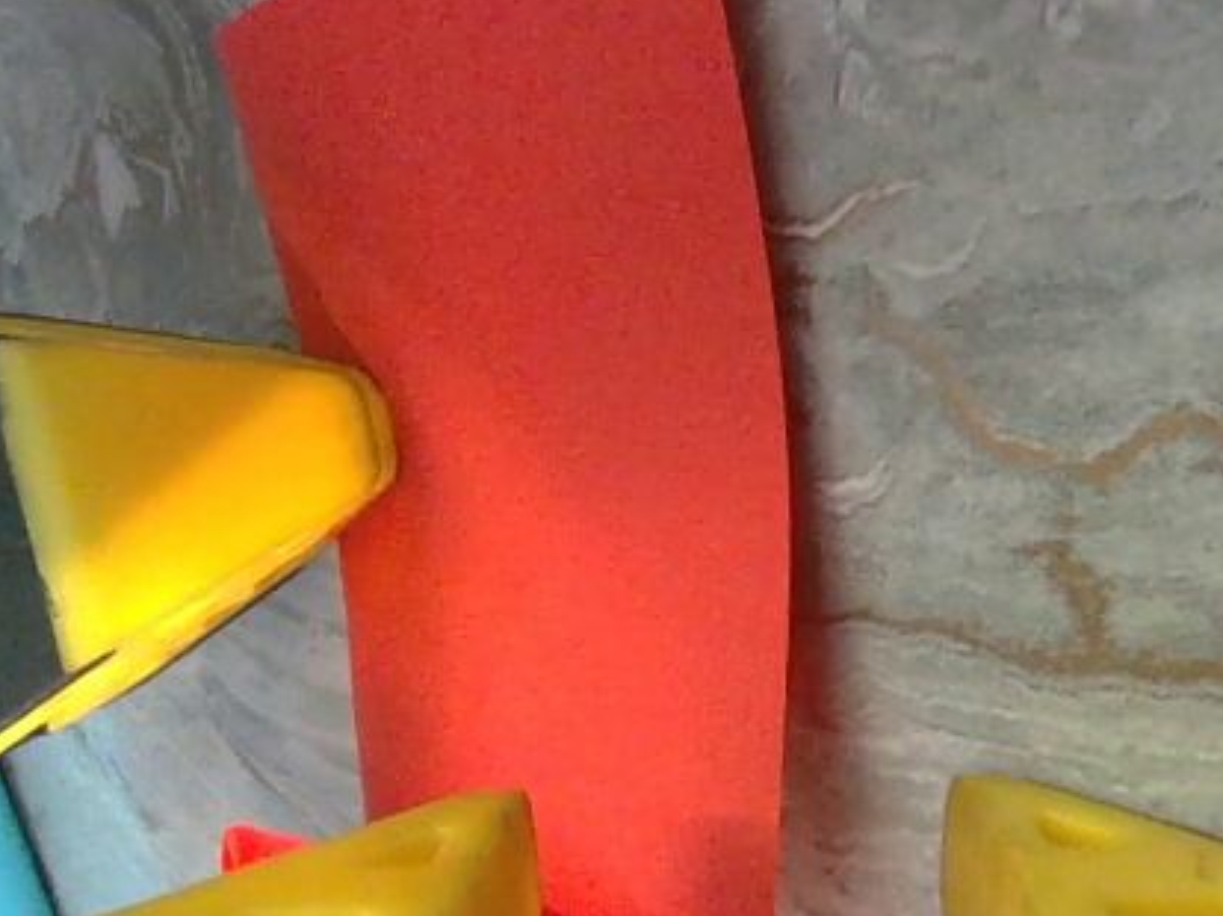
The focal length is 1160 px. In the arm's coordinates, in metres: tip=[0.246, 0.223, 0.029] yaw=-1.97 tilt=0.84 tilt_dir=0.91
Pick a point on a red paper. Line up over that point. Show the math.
Red paper: pixel (494, 128)
Going straight down, the gripper lands at: (861, 770)
Gap right in the picture ≈ -0.042 m
Gap up in the picture ≈ 0.056 m
Picture right, in the arm's axes = (cos(yaw), sin(yaw)) = (cos(-1.97), sin(-1.97)) = (-0.389, -0.921)
Picture up, in the arm's axes = (-sin(yaw), cos(yaw)) = (0.921, -0.389)
Move = gap right * picture right + gap up * picture up = -0.042 * (-0.389, -0.921) + 0.056 * (0.921, -0.389) = (0.068, 0.017) m
Goal = tip + move = (0.246, 0.223) + (0.068, 0.017) = (0.314, 0.240) m
Distance to move = sqrt(0.068^2 + 0.017^2) = 0.070 m
Lined up to begin with (within 0.02 m)? 0.070 >= 0.02, so no
